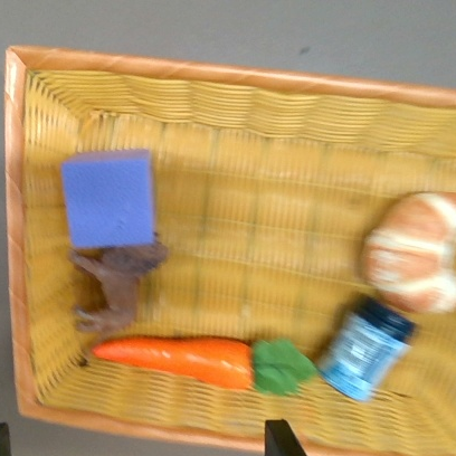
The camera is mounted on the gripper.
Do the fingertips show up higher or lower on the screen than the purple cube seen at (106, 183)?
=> lower
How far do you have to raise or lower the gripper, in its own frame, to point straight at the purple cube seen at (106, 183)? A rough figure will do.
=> up: 10 cm
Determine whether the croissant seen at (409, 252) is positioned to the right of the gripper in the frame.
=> yes
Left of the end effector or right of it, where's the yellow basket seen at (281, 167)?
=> right
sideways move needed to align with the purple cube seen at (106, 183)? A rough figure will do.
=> left: 3 cm
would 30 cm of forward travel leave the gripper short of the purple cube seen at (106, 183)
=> no
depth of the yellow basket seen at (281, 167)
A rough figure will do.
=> 35 cm
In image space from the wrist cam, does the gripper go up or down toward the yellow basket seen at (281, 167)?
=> up
